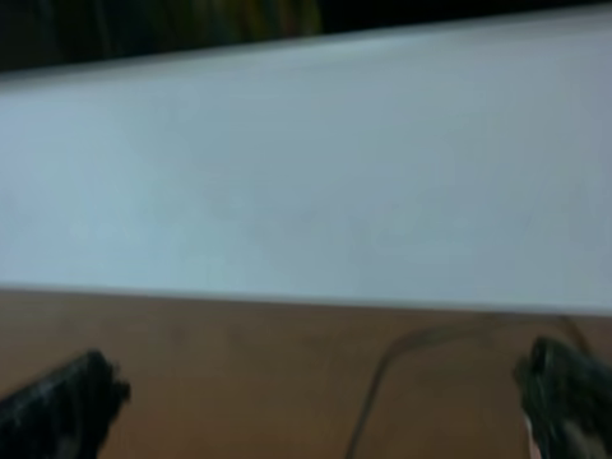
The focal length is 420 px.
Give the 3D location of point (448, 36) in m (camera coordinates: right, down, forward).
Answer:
(0.176, -0.239, 0.507)

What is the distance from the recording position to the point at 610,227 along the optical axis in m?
0.531

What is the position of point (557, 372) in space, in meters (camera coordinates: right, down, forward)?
(0.051, 0.029, 0.082)

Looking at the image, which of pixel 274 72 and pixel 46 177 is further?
pixel 46 177

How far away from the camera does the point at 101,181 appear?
0.683 metres

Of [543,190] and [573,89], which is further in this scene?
[543,190]

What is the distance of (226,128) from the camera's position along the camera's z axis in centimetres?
60.6

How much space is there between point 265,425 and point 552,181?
0.456m

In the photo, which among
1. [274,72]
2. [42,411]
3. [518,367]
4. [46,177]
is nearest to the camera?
[42,411]

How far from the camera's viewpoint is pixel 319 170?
594 mm

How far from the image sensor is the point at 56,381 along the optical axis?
2.92 inches

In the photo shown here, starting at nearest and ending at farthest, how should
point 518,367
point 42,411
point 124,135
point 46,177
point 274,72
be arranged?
point 42,411 → point 518,367 → point 274,72 → point 124,135 → point 46,177

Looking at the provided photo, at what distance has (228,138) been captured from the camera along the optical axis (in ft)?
2.001

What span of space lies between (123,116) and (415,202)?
1.512ft

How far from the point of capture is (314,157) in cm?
59.0

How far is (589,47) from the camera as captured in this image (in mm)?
474

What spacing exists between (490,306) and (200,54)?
22.04 inches

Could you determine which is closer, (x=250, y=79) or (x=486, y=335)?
(x=486, y=335)

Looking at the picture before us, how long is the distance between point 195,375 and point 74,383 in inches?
18.00

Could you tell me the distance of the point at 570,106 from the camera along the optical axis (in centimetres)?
49.7

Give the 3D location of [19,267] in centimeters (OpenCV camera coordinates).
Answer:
(-54.6, 7.2, 78.5)

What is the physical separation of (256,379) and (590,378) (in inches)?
17.79

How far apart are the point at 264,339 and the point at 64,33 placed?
582mm
